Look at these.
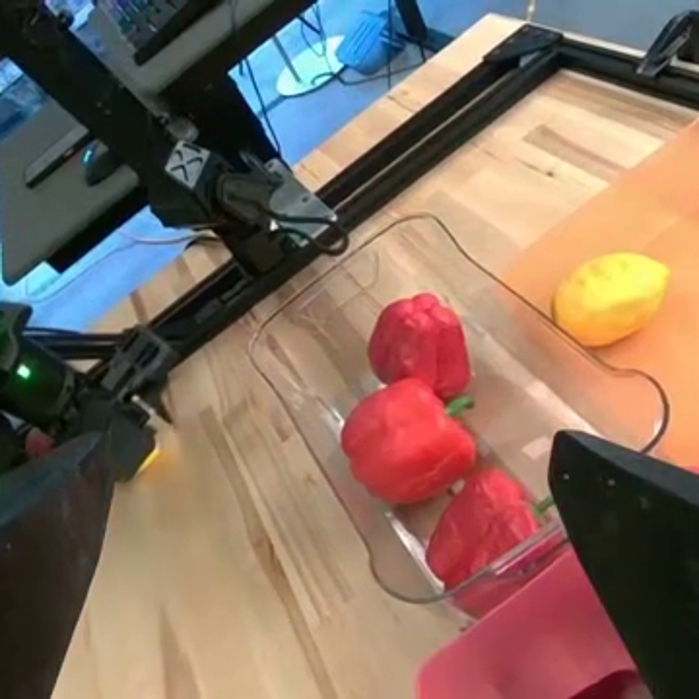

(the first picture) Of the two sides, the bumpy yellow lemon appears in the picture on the right.
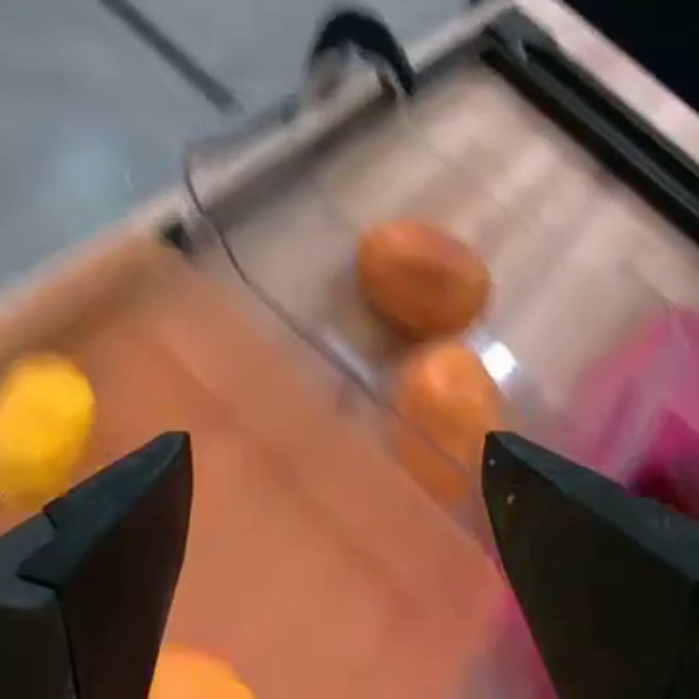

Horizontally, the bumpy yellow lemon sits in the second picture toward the left.
